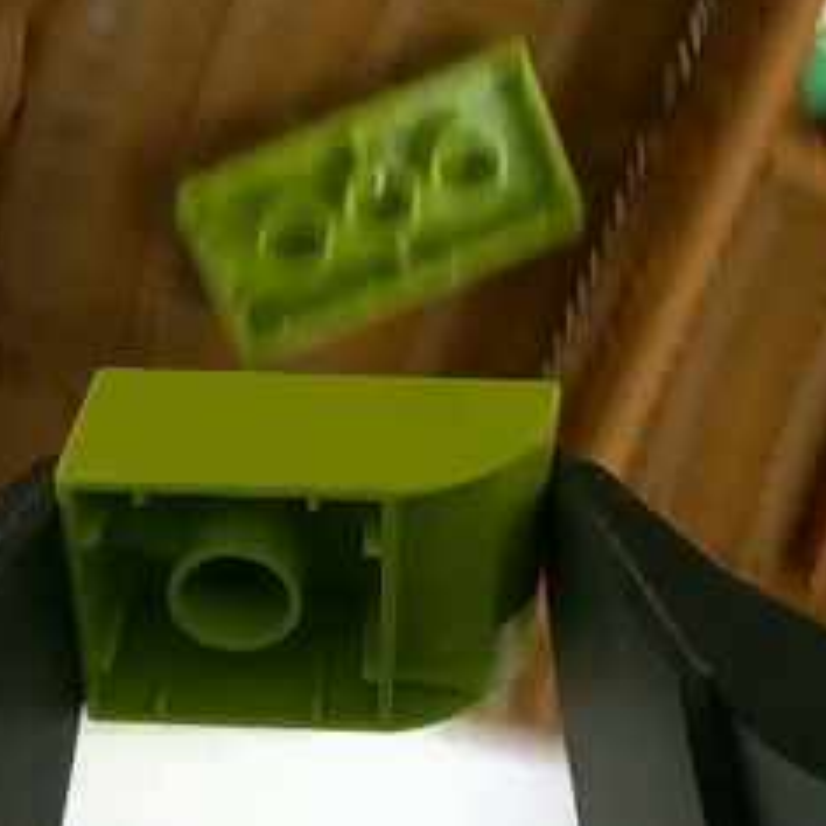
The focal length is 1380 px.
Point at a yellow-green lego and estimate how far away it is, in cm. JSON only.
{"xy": [302, 551], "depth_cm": 13.0}
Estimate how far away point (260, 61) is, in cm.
24.8
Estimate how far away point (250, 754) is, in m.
0.29
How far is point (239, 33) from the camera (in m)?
0.25
